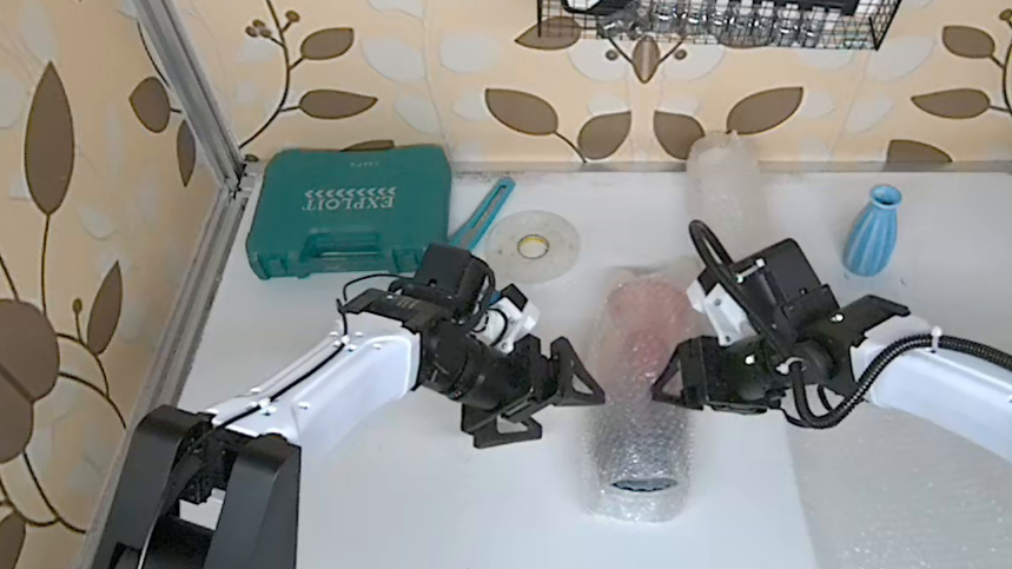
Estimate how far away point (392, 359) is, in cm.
64.7
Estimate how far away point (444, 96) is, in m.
1.167
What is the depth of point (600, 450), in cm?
85.3
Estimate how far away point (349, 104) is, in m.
1.181
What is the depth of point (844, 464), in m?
0.939
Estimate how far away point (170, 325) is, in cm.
112.4
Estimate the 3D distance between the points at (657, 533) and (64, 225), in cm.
69.3
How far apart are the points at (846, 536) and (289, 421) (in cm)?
61.6
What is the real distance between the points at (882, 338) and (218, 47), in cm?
90.2
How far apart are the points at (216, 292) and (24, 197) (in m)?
0.297
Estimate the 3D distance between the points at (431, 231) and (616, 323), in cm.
29.2
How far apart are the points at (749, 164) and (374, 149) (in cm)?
52.3
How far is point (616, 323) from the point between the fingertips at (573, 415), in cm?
13.3
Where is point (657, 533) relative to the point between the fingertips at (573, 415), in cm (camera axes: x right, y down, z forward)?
8.7, 12.7, 2.8
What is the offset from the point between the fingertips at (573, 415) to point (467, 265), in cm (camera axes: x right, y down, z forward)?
-9.3, -15.2, -10.0
